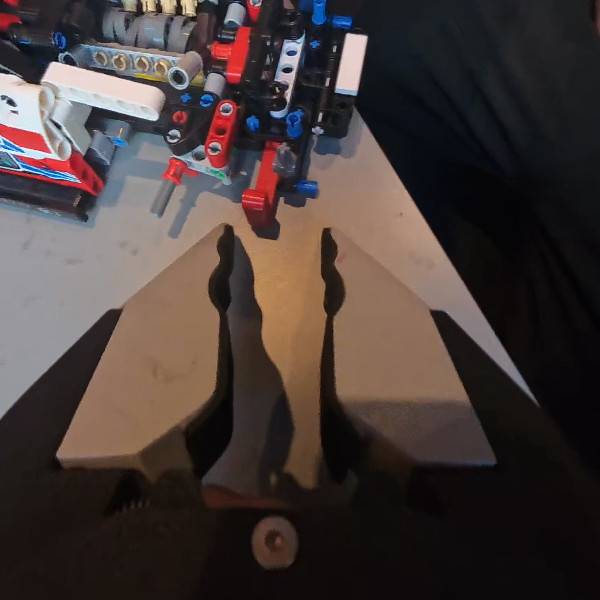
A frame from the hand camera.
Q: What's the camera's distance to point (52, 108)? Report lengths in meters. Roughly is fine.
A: 0.12 meters.
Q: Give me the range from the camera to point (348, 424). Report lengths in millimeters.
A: 72 millimeters.
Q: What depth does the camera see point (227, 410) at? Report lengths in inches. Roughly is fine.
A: 3 inches.
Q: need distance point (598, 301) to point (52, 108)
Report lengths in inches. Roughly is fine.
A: 12 inches.
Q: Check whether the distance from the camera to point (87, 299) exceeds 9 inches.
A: No.
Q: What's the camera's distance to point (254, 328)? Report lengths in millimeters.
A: 148 millimeters.
